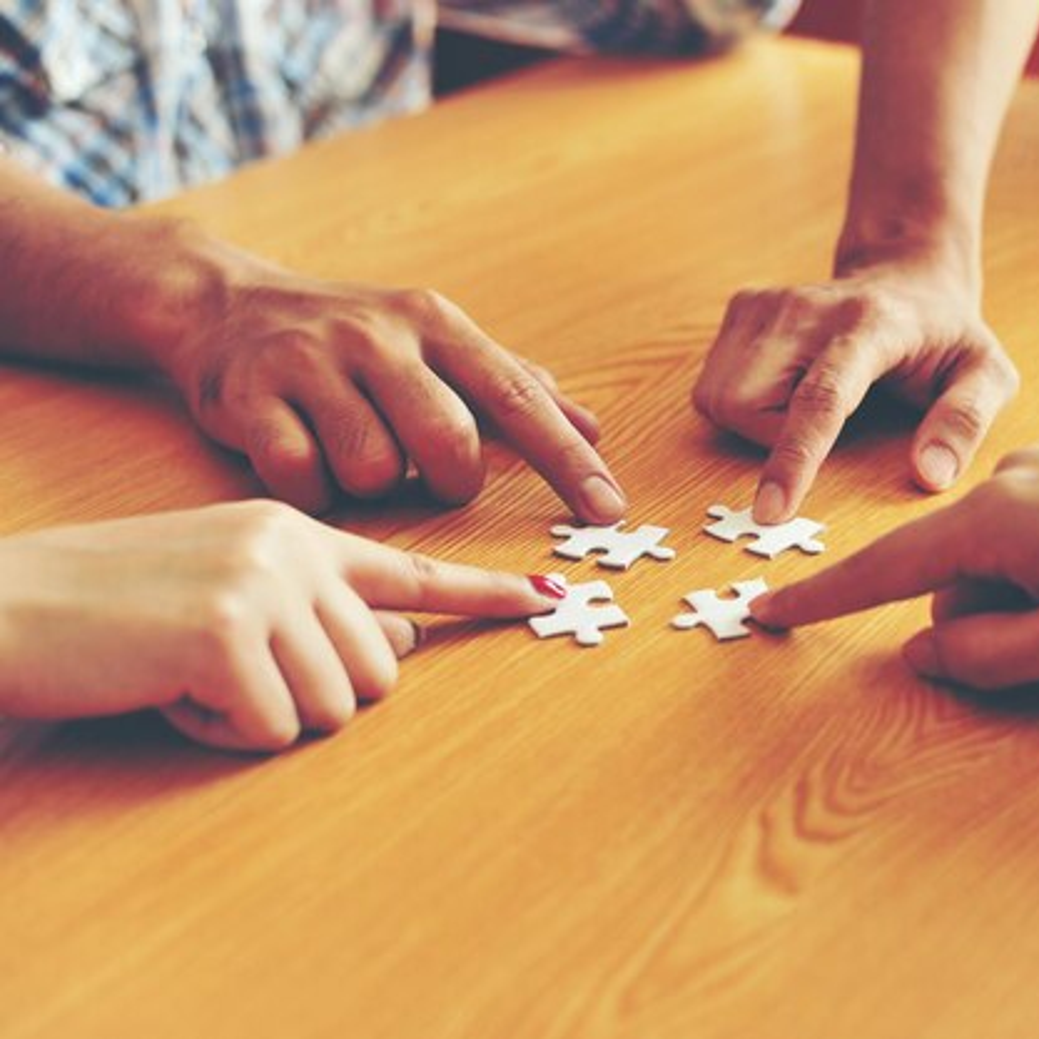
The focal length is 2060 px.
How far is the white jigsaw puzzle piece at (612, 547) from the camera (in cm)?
52.6
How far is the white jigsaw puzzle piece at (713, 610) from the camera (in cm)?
49.5
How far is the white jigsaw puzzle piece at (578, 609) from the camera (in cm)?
49.3
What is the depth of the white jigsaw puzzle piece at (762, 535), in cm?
53.2
